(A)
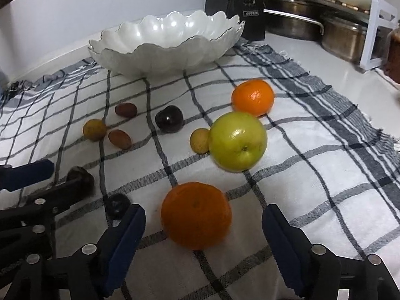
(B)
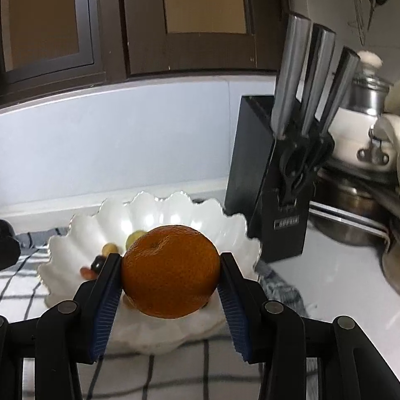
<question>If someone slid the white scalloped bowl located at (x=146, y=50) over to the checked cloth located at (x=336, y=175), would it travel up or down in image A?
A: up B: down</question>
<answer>B</answer>
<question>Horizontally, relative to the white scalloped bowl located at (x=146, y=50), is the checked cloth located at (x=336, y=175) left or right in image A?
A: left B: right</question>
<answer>B</answer>
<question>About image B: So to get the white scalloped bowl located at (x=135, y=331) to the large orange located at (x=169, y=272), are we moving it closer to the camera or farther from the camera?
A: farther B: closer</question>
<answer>B</answer>
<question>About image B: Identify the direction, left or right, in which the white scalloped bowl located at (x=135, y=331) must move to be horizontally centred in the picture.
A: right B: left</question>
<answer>A</answer>
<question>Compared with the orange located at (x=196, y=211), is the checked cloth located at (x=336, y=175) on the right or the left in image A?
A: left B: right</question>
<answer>B</answer>
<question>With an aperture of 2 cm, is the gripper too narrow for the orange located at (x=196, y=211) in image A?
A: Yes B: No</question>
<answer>A</answer>
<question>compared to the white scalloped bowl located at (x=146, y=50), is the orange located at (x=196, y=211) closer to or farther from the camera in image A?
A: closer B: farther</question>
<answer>A</answer>
